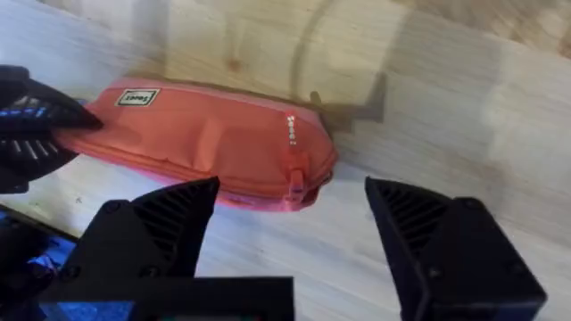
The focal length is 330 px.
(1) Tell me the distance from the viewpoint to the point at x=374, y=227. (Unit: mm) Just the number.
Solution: 321
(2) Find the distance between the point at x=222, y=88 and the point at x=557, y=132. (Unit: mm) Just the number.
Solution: 274
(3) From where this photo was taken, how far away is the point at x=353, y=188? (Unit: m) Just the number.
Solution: 0.309
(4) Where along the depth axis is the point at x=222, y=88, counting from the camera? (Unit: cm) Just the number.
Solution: 30.1
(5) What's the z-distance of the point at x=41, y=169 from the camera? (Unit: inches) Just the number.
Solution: 9.8
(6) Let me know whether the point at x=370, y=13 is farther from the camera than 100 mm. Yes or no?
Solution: yes
